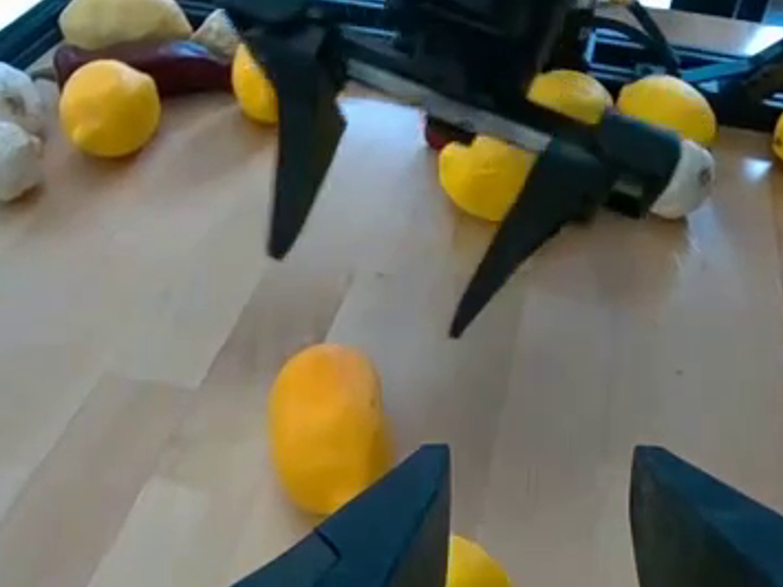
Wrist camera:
**Sideways and up-down adjustment to point the claw at the yellow lemon at pixel (109, 102)? I need it in inches. Answer in a sentence.**
To line the gripper up with the yellow lemon at pixel (109, 102), it should move 8.6 in to the left and 2.2 in up.

**How far away does the yellow lemon at pixel (109, 102) sit from the point where this was shot? I need it in inches. Answer in a sentence.**
From the viewpoint of this photo, the yellow lemon at pixel (109, 102) is 16.5 in away.

